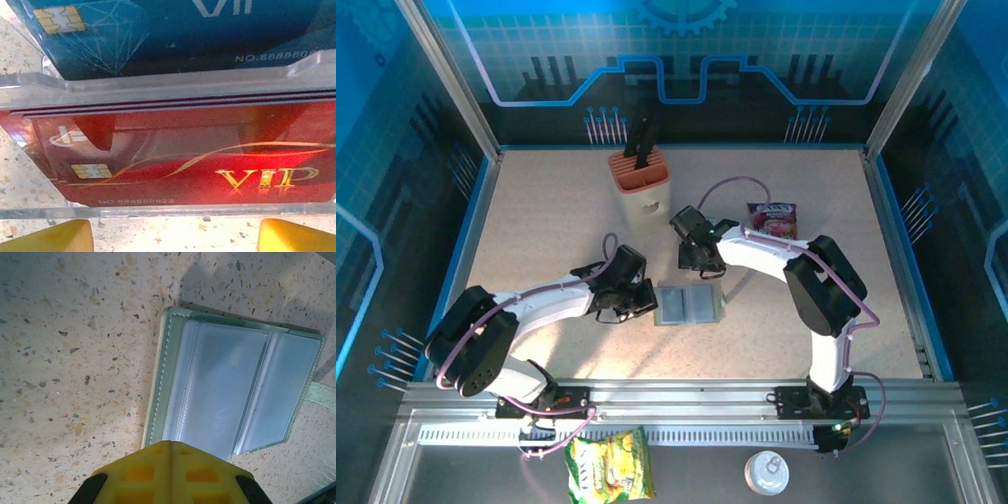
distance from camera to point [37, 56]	124 mm
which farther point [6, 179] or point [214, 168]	point [6, 179]
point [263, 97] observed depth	70 mm
